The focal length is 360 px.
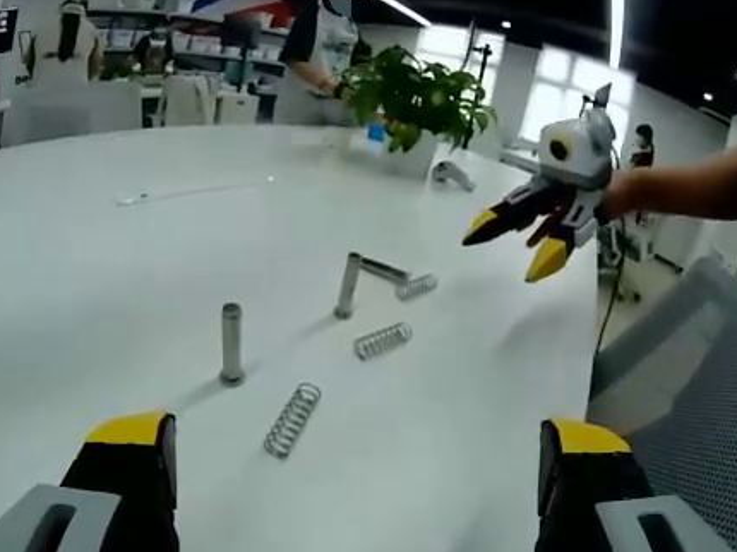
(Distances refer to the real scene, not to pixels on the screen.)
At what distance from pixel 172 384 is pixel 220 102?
309.9 cm

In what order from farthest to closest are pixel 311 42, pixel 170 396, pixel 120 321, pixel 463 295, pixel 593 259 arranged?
pixel 311 42 > pixel 593 259 > pixel 463 295 > pixel 120 321 > pixel 170 396

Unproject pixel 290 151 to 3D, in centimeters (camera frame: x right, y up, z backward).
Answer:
(-20.4, 32.2, -89.1)

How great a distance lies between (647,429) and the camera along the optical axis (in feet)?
0.71

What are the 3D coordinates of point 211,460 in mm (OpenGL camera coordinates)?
(-85, -101, -166)

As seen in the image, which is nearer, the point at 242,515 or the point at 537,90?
the point at 242,515

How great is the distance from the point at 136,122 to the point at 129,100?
8.4 centimetres

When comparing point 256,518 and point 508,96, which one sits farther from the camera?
point 508,96

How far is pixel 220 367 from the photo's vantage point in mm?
229

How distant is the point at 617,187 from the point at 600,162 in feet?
0.17

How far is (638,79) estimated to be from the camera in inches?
128.38

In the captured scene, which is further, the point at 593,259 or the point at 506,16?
the point at 506,16

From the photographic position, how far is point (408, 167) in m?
0.89

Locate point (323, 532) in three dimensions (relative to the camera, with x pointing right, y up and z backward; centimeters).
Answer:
(-2.2, -12.8, -14.7)

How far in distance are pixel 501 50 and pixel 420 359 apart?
5504 mm

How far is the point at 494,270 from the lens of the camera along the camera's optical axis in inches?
18.93

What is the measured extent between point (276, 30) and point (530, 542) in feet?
17.96

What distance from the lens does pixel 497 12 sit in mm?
3677

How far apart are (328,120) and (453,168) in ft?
2.70

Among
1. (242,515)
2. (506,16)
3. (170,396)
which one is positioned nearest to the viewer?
(242,515)

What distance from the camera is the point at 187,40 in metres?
3.71

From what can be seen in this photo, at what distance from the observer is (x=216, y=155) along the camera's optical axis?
728mm

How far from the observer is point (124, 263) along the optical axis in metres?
0.30
